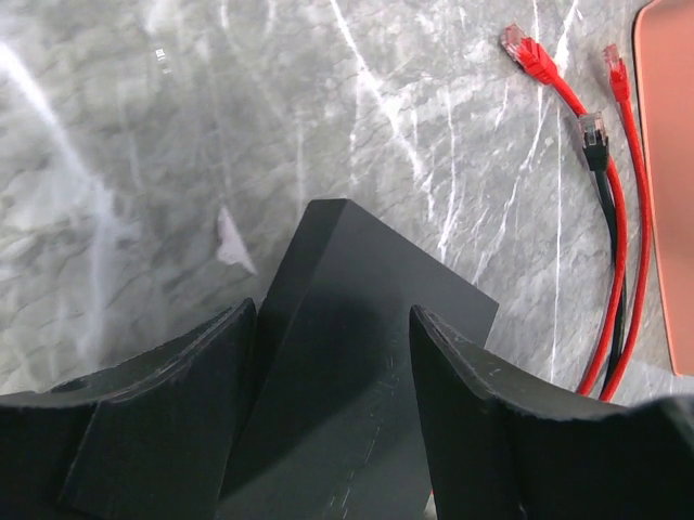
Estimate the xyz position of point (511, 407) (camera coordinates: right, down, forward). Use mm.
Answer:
(24, 21, 60)

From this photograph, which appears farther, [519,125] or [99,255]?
[519,125]

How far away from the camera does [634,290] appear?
1.110 feet

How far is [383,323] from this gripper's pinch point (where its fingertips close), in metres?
0.02

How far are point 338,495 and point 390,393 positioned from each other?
4.1 cm

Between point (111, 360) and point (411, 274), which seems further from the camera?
point (411, 274)

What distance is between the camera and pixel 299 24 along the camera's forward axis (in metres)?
0.15

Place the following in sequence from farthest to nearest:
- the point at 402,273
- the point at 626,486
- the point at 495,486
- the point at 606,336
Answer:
the point at 606,336 → the point at 402,273 → the point at 495,486 → the point at 626,486

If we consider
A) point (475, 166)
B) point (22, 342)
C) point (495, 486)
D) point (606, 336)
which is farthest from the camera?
point (606, 336)

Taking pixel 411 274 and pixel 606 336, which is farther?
pixel 606 336

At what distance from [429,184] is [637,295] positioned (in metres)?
0.24

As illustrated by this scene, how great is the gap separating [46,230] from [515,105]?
0.23 metres

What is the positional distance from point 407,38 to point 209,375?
16.1 centimetres

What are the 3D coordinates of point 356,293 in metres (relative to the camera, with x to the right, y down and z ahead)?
(0.004, 0.011, 0.151)

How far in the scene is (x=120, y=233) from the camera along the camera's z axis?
128 mm

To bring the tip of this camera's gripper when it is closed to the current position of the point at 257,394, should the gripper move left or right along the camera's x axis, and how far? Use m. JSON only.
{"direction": "left", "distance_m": 0.022}

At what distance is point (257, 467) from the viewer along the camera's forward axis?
0.13 m

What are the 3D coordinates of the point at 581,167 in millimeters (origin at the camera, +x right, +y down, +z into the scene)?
(156, -63, 277)

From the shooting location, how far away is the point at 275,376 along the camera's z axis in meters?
0.13

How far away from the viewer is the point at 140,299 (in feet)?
0.44

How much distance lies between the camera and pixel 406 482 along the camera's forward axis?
17.3 cm

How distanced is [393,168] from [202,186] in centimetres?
8.4

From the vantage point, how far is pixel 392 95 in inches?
7.19

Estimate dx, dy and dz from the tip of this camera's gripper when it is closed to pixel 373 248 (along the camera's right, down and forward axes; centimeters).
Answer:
(1.6, -2.3, 0.6)

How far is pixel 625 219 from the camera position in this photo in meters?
0.31

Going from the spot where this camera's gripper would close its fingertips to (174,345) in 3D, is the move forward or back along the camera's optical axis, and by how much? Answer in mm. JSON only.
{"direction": "back", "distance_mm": 47}

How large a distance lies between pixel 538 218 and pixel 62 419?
0.26 meters
